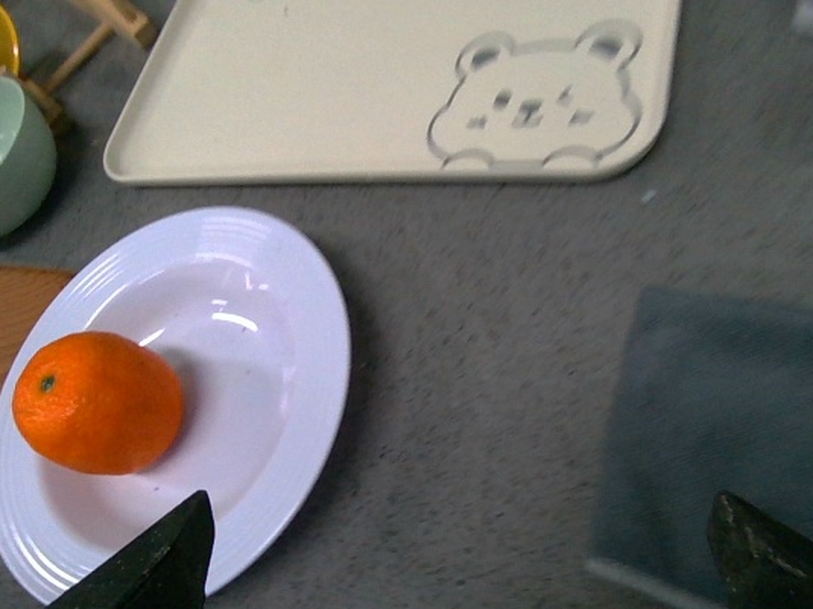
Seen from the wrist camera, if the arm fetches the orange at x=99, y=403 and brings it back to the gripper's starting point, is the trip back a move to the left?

no

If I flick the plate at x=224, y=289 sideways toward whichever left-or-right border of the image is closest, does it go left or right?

left

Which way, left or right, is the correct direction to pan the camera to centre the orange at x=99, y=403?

left

